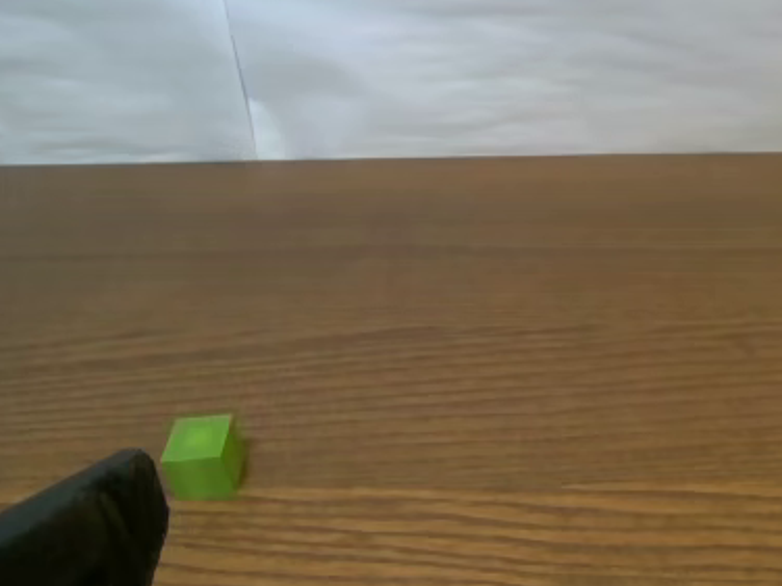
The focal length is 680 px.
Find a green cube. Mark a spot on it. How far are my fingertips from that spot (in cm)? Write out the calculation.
Where the fingertips would meet: at (494, 493), depth ≈ 9.9 cm
Green cube: at (206, 449), depth ≈ 29.8 cm
Forward = object depth − fingertip depth = 29.8 − 9.9 = 19.9 cm
Right of the fingertips ≈ -12.5 cm
Down from the fingertips ≈ 4.2 cm
Total distance = √(forward² + right² + down²) = √(19.9² + (-12.5)² + 4.2²) = 23.9 cm
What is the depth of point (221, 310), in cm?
43.9
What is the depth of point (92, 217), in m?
0.558
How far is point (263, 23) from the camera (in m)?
0.578
